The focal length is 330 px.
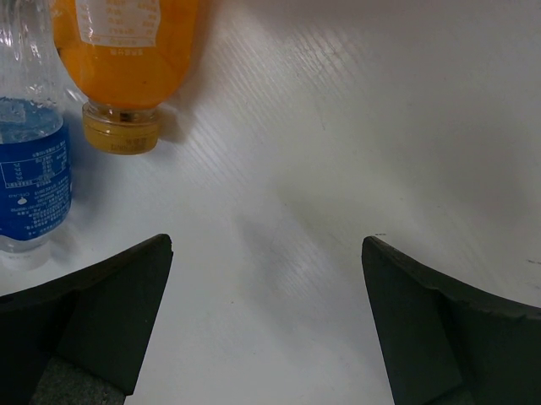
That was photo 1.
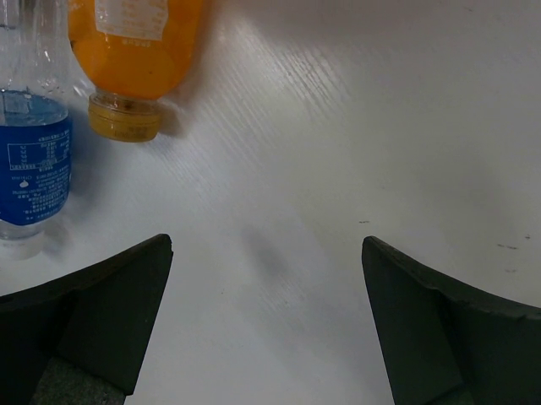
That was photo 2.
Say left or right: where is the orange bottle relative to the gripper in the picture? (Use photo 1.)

left

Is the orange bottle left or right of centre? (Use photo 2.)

left

